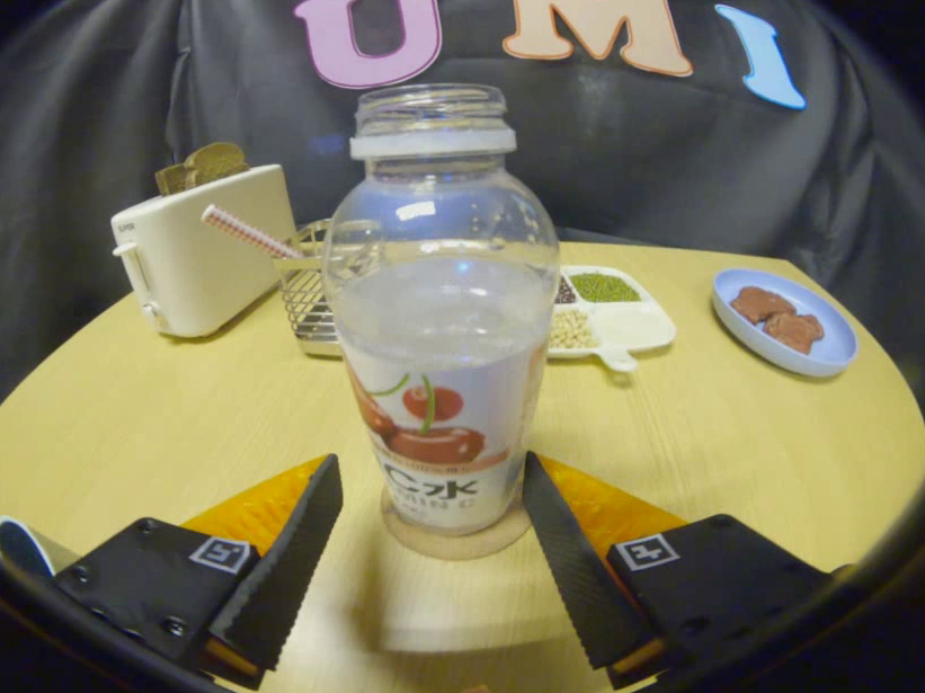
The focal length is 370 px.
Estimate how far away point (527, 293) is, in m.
0.085
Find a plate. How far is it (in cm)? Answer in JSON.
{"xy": [731, 281], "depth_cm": 33.7}
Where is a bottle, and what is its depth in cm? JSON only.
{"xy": [441, 247], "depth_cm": 7.9}
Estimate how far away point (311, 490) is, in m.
0.107
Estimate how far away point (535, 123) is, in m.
0.510
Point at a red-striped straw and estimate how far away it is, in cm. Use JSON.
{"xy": [215, 215], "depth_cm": 20.3}
